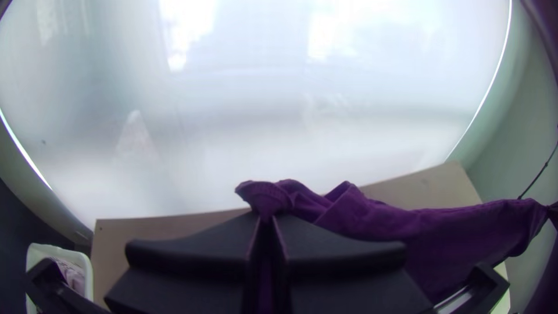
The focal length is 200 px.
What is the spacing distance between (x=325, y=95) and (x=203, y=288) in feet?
1.367

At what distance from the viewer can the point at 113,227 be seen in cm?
34.1

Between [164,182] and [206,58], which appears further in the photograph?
[164,182]

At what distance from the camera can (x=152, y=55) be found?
26.3 centimetres

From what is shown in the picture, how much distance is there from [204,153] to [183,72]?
0.644 ft

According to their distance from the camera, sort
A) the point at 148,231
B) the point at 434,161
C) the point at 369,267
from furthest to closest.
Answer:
the point at 434,161 → the point at 148,231 → the point at 369,267

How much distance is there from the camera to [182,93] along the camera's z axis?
332 millimetres

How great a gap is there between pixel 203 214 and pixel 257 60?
0.312 m

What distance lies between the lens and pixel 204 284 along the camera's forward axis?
38 millimetres

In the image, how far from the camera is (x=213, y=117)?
383mm

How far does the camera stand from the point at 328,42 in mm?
305

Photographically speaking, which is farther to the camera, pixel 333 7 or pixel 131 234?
pixel 131 234

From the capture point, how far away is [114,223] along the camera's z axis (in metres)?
0.348

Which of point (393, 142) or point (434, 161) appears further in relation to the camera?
point (434, 161)

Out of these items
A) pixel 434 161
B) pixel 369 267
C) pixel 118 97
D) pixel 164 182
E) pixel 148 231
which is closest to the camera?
pixel 369 267

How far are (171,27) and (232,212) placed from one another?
35.8cm

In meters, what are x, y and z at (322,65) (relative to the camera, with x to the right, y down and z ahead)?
(0.109, -0.181, 0.341)

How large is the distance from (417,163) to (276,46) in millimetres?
763

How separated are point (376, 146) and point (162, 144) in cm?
58.3

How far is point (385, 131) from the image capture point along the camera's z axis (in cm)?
50.3

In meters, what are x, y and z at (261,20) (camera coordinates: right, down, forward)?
(-0.005, -0.224, 0.262)

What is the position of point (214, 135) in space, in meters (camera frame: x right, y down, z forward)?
(-0.107, -0.055, 0.416)

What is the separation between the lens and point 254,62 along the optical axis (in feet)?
1.046
